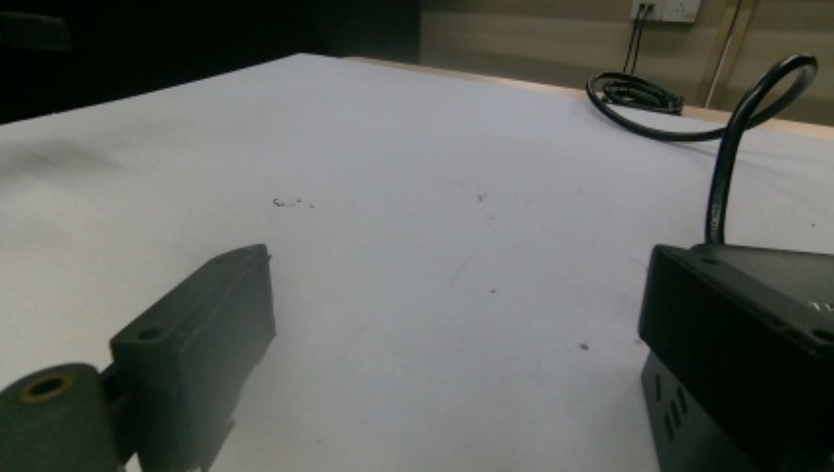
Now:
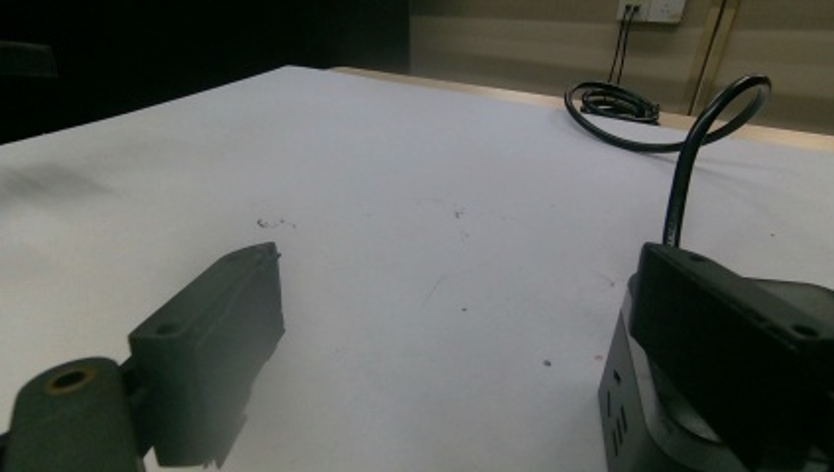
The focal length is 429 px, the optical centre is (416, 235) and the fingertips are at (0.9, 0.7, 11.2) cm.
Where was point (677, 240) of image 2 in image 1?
[722, 227]
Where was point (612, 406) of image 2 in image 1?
[664, 389]
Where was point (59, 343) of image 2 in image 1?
[70, 315]
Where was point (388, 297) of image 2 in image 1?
[412, 278]
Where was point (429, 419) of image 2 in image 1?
[461, 402]
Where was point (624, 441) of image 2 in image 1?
[682, 424]
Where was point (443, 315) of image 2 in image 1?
[471, 297]
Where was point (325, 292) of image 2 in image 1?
[345, 271]
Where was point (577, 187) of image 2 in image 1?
[604, 174]
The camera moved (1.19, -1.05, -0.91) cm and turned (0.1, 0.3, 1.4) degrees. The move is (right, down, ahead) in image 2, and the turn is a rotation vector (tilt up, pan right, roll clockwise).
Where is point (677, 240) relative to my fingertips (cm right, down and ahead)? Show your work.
Match in image 1: (722, 227)
Lens distortion: small
With the camera's turn undone = (722, 227) rotated by (-0.1, -0.3, -1.4) degrees = (718, 220)
Parallax in x = 718 - 677 = 41 px
Pixels from centre = 718 - 416 = 302 px
Depth = (focal length · move right - pixels from centre · move ahead) / parallax = (429 · 1.19 - 302 · (-0.91)) / 41 = (510.51 - (-274.82)) / 41 = 785.33 / 41 = 19.2 cm
Right of the camera = (x - centre x) · depth / focal length = (677 - 416) · 19.2 / 429 = 11.7 cm
Down from the camera = (y - centre y) · depth / focal length = (240 - 235) · 19.2 / 429 = 0.2 cm
From the fingertips = (right, down, depth) - fingertips = (11.7, 0.2, 19.2) - (0.9, 0.7, 11.2) = (10.8, -0.5, 8.0) cm
Between the fingers? no
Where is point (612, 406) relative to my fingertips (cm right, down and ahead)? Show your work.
Match in image 1: (664, 389)
Lens distortion: small
With the camera's turn undone = (664, 389) rotated by (-0.1, -0.3, -1.4) degrees = (665, 383)
Parallax in x = 665 - 612 = 53 px
Pixels from centre = 665 - 416 = 249 px
Depth = (focal length · move right - pixels from centre · move ahead) / parallax = (429 · 1.19 - 249 · (-0.91)) / 53 = (510.51 - (-226.59)) / 53 = 737.1 / 53 = 13.9 cm
Right of the camera = (x - centre x) · depth / focal length = (612 - 416) · 13.9 / 429 = 6.4 cm
Down from the camera = (y - centre y) · depth / focal length = (406 - 235) · 13.9 / 429 = 5.5 cm
From the fingertips = (right, down, depth) - fingertips = (6.4, 5.5, 13.9) - (0.9, 0.7, 11.2) = (5.5, 4.8, 2.7) cm
Between the fingers? no
